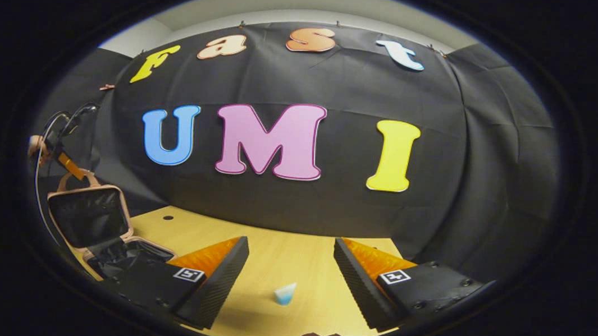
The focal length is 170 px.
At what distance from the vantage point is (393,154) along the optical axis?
514mm

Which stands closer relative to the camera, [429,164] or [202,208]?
[429,164]

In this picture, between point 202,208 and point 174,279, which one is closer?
point 174,279

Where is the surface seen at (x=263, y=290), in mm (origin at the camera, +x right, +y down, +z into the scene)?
(-85, 344, 307)

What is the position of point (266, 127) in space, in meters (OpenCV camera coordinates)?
(-0.106, -0.154, 0.544)

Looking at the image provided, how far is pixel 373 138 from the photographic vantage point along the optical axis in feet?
1.68

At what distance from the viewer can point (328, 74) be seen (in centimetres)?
48.9

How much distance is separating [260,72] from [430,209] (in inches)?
36.06

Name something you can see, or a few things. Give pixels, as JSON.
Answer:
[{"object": "lid", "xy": [88, 216]}]

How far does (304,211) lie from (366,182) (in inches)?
9.83

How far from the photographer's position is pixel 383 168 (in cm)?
52.9

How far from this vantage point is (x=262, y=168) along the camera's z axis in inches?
22.65

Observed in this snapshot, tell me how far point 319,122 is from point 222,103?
36.1 cm

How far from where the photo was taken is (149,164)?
1.931 feet

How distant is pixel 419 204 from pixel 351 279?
25.28 inches

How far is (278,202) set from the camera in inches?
23.60

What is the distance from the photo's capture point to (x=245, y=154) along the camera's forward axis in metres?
0.57

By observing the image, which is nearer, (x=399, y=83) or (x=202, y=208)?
(x=399, y=83)
